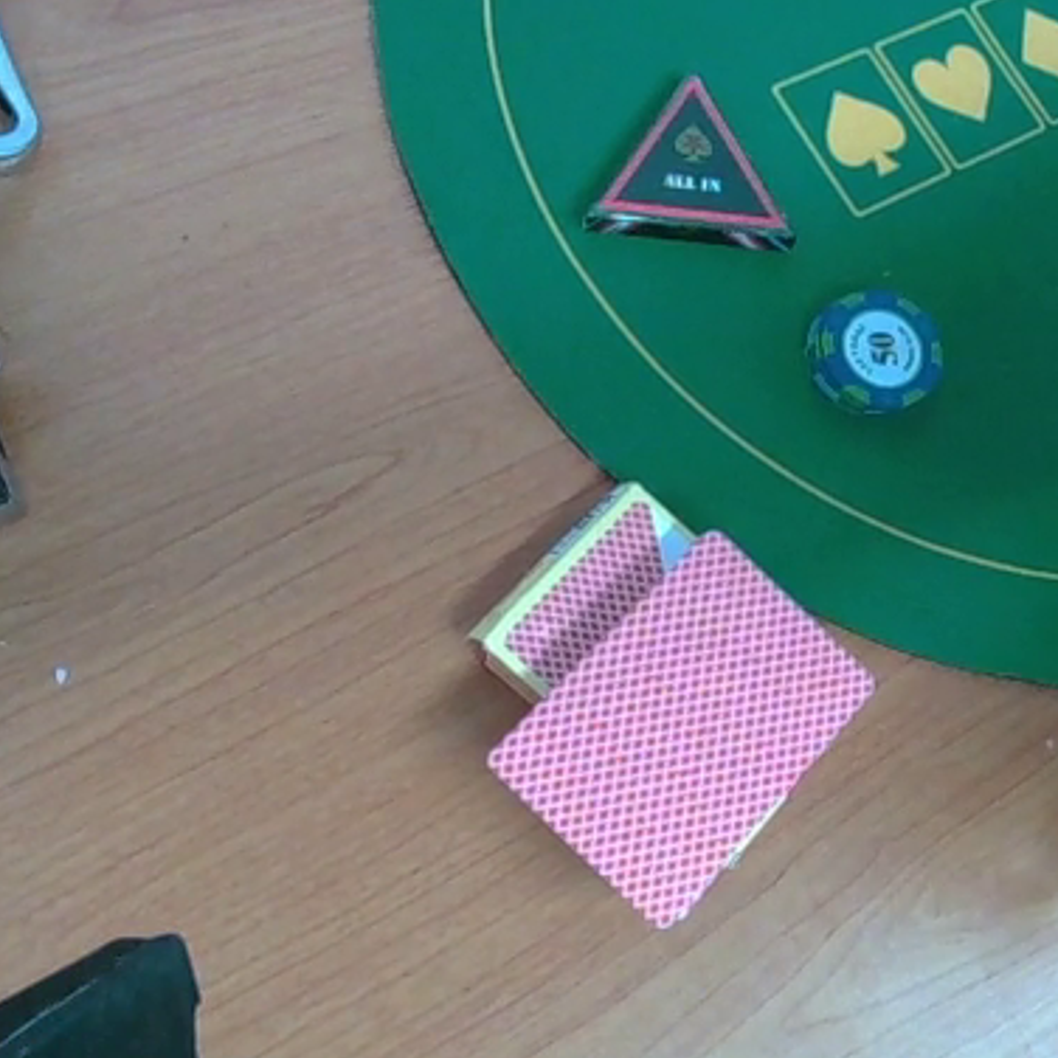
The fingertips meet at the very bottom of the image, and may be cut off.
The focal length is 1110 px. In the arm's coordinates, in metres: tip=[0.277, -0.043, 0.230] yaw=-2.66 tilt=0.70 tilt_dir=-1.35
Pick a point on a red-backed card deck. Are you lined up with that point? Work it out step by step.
Red-backed card deck: at (710, 702)
Going straight down, the gripper lands at: (535, 918)
Error right in the image ≈ 0.043 m
Error up in the image ≈ 0.056 m
Image right, in the arm's axes = (cos(yaw), sin(yaw)) = (cos(-2.66), sin(-2.66)) = (-0.886, -0.463)
Image up, in the arm's axes = (-sin(yaw), cos(yaw)) = (0.463, -0.886)
Move = error right × image right + error up × image up = 0.043 × (-0.886, -0.463) + 0.056 × (0.463, -0.886) = (-0.012, -0.070) m
Target = tip + move = (0.277, -0.043) + (-0.012, -0.070) = (0.265, -0.113) m
Length of the move = √((-0.012)² + (-0.070)²) = 0.071 m
Lined up (within 0.02 m)? 0.071 ≥ 0.02, so no
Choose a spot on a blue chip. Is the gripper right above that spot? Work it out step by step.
Blue chip: at (870, 339)
Going straight down, the gripper lands at: (535, 918)
Error right in the image ≈ 0.099 m
Error up in the image ≈ 0.176 m
Image right, in the arm's axes = (cos(yaw), sin(yaw)) = (cos(-2.66), sin(-2.66)) = (-0.886, -0.463)
Image up, in the arm's axes = (-sin(yaw), cos(yaw)) = (0.463, -0.886)
Move = error right × image right + error up × image up = 0.099 × (-0.886, -0.463) + 0.176 × (0.463, -0.886) = (-0.006, -0.202) m
Target = tip + move = (0.277, -0.043) + (-0.006, -0.202) = (0.271, -0.245) m
Length of the move = √((-0.006)² + (-0.202)²) = 0.202 m
Lined up (within 0.02 m)? 0.202 ≥ 0.02, so no
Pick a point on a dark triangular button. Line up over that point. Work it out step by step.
Dark triangular button: at (690, 184)
Going straight down, the gripper lands at: (535, 918)
Error right in the image ≈ 0.041 m
Error up in the image ≈ 0.226 m
Image right, in the arm's axes = (cos(yaw), sin(yaw)) = (cos(-2.66), sin(-2.66)) = (-0.886, -0.463)
Image up, in the arm's axes = (-sin(yaw), cos(yaw)) = (0.463, -0.886)
Move = error right × image right + error up × image up = 0.041 × (-0.886, -0.463) + 0.226 × (0.463, -0.886) = (0.068, -0.219) m
Target = tip + move = (0.277, -0.043) + (0.068, -0.219) = (0.345, -0.262) m
Length of the move = √(0.068² + (-0.219)²) = 0.229 m
Already lined up (within 0.02 m)? 0.229 ≥ 0.02, so no
